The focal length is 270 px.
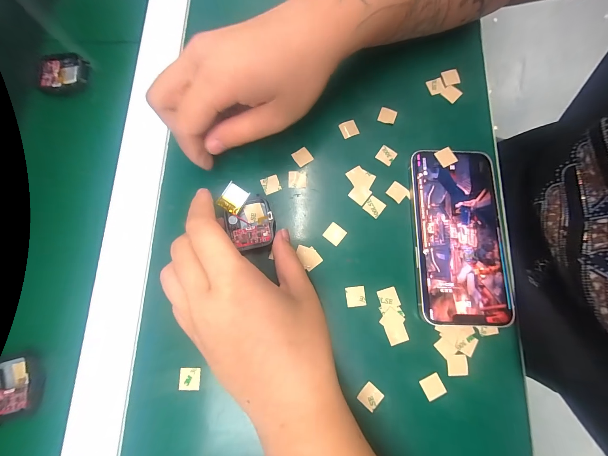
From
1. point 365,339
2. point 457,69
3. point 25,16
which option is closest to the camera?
point 365,339

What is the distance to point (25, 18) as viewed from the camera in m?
0.596

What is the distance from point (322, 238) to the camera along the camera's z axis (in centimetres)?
22.4

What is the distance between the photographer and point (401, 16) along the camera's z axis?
20.7cm

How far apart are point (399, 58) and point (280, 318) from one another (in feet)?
0.865

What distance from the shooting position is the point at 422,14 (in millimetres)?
218

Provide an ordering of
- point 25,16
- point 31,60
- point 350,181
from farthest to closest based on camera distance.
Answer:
point 31,60
point 25,16
point 350,181

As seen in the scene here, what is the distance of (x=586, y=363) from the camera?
173 millimetres

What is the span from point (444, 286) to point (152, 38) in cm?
61.3

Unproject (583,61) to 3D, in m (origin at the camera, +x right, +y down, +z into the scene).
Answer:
(1.072, -0.639, 1.029)

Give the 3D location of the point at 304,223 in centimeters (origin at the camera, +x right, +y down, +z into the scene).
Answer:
(0.1, -0.4, 22.8)

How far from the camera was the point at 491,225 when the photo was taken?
0.724 ft

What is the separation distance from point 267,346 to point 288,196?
0.416ft

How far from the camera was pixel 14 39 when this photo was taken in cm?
61.3

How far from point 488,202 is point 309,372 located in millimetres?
198

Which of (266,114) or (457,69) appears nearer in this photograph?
(266,114)

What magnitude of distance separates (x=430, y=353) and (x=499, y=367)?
50mm

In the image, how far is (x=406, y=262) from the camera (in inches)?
8.66

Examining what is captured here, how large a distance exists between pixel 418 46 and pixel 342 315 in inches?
10.35

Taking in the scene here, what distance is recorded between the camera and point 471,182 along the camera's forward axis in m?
0.230

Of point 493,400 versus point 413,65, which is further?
point 413,65

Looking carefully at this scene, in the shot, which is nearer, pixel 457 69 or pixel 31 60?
pixel 457 69

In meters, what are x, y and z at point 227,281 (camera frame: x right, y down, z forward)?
(-0.042, 0.029, 0.147)
